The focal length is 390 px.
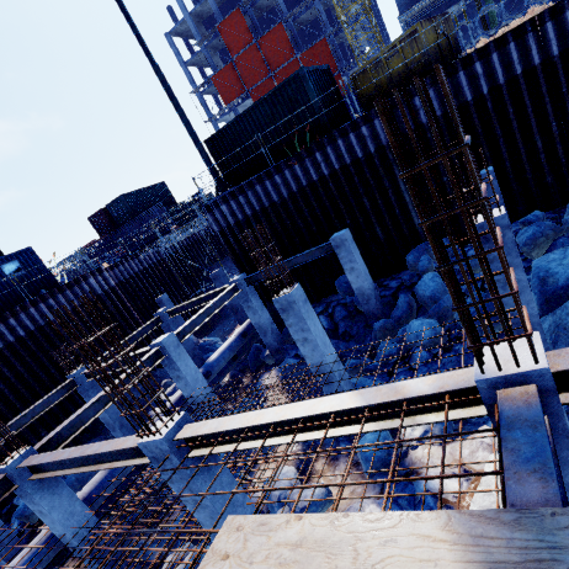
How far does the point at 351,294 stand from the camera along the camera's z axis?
16.6 metres

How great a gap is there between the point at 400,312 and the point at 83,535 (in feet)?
36.3

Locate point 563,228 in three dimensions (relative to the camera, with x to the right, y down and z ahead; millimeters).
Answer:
(7987, -1581, 10831)

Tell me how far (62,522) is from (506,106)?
661 inches

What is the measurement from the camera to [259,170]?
18726mm

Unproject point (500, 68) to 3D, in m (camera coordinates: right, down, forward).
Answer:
(6.76, -6.66, 12.40)

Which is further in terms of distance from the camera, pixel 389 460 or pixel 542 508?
pixel 389 460

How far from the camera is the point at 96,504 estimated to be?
11234mm

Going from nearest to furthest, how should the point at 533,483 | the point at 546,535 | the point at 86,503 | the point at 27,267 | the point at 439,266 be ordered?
the point at 546,535 → the point at 533,483 → the point at 439,266 → the point at 86,503 → the point at 27,267

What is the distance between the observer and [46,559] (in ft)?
32.4

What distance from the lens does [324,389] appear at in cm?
1070

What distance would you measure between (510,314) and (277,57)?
52141mm

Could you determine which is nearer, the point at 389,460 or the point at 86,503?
the point at 389,460

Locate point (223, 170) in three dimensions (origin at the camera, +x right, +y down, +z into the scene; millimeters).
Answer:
(-2814, -5351, 19758)

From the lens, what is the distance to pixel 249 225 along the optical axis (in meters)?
18.3

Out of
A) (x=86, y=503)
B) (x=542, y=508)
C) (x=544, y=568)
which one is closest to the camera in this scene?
(x=544, y=568)

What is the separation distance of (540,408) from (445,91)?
248cm

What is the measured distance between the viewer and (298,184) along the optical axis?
656 inches

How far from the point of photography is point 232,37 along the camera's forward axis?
173ft

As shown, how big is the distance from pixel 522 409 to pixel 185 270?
32530 millimetres

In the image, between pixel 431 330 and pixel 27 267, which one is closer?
pixel 431 330

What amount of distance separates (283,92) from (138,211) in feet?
85.7

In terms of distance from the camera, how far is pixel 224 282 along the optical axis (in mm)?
23633
